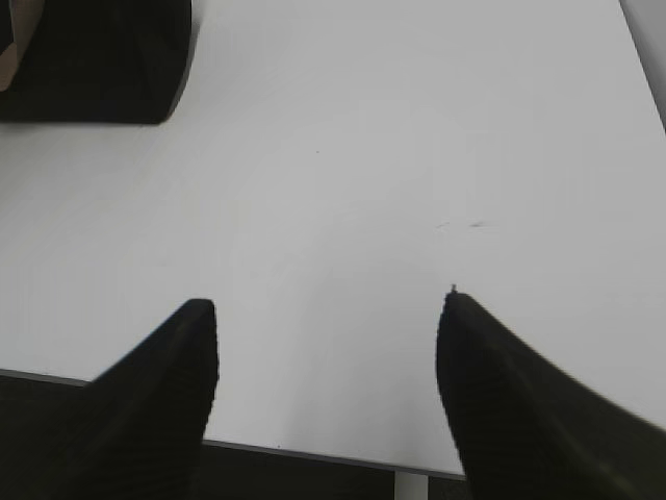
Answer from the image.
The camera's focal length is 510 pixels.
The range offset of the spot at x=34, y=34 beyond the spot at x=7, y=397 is 8.4cm.
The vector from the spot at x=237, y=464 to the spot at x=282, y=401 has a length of 4.5cm.
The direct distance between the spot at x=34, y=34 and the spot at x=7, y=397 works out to 27.4cm.
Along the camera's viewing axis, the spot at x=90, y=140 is 43.5cm out.
